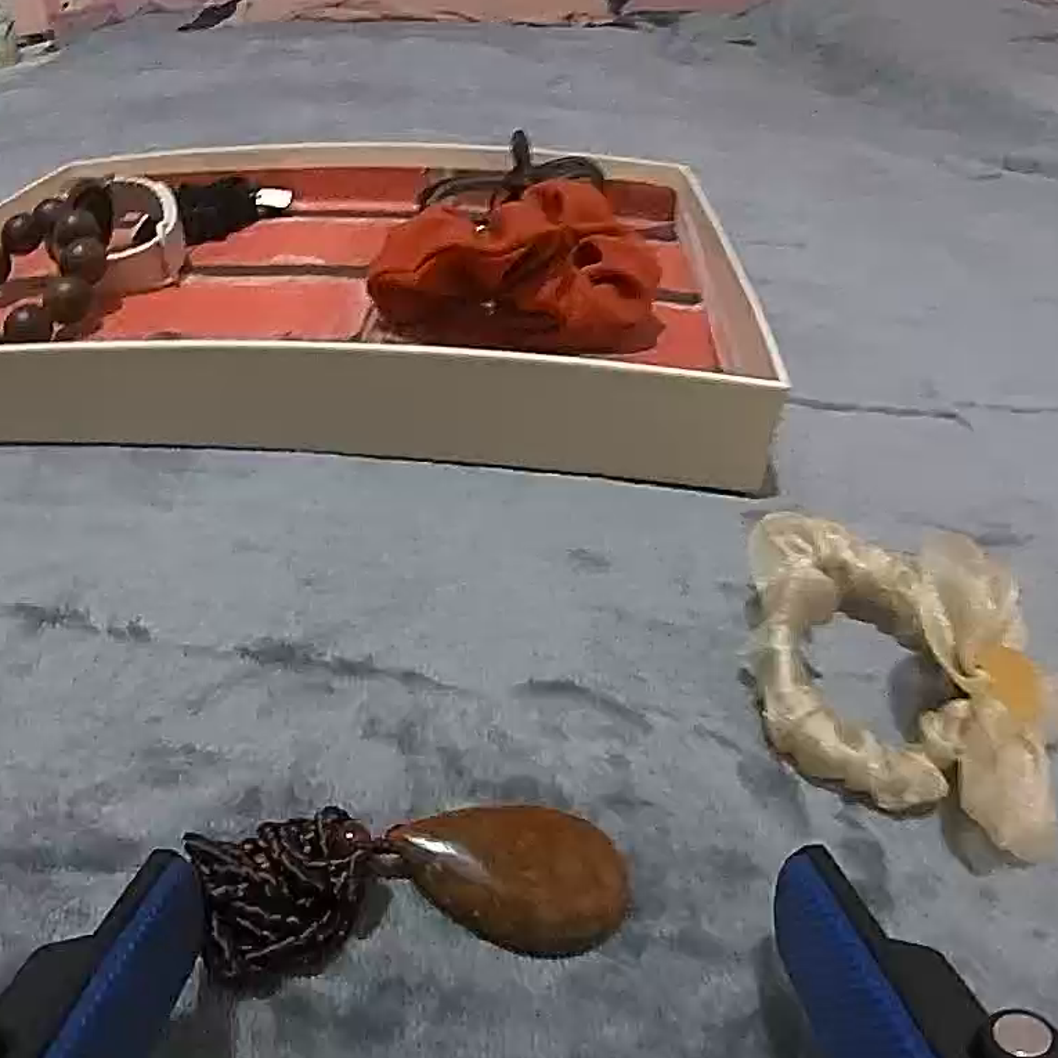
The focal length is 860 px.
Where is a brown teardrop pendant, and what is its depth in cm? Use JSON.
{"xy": [512, 878], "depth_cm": 13.4}
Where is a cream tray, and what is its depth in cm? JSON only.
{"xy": [274, 405], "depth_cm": 21.7}
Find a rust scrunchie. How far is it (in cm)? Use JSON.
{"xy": [522, 277], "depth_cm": 25.4}
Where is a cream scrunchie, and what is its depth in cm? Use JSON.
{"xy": [910, 685], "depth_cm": 18.0}
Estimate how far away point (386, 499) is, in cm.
21.4
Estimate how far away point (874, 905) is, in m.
0.14
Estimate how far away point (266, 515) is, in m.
0.21
